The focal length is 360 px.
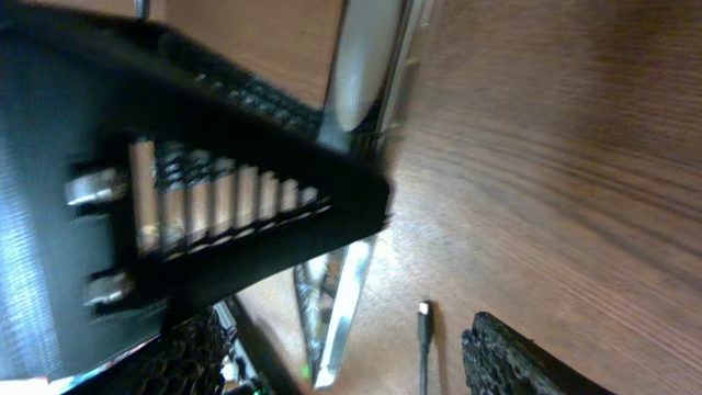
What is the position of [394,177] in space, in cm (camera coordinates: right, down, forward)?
(3.1, -1.3, 23.7)

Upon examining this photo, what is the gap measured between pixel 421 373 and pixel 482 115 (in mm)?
169

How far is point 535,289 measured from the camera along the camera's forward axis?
170 mm

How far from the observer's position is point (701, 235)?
0.122 metres

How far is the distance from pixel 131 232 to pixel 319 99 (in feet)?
0.807

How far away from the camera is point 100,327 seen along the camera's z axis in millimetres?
69

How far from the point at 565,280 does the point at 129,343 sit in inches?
6.57

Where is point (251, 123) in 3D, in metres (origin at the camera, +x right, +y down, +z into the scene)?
(-0.019, -0.014, 0.069)

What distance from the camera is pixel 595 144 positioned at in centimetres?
14.4

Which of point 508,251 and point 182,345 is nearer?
point 182,345

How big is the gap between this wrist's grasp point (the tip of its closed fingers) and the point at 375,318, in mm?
185

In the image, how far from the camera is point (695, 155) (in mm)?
121

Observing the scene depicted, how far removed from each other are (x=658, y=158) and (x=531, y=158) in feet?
0.151

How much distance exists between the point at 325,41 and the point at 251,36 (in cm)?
14.4

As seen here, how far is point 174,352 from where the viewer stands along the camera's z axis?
7.1 cm

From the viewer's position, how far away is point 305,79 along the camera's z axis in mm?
309

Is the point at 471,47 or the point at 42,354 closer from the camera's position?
the point at 42,354

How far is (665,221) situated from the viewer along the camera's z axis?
0.425 ft

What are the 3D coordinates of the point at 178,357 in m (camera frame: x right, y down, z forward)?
(-0.035, 0.033, 0.072)

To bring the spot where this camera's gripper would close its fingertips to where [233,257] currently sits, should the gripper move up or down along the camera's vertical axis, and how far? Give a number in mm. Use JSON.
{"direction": "up", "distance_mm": 21}

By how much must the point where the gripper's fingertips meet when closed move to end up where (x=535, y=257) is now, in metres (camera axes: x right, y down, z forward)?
(0.090, -0.006, 0.074)

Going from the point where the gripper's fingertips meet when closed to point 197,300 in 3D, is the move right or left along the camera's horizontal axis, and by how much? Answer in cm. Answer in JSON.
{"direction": "left", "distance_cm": 3.3}

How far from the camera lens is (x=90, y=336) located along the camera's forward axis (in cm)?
6.8

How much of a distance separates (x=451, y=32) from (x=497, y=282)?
0.445ft

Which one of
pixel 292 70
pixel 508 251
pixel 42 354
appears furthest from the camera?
pixel 292 70

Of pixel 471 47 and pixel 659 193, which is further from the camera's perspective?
pixel 471 47

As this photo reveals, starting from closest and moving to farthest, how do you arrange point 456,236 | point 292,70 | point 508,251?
point 508,251
point 456,236
point 292,70
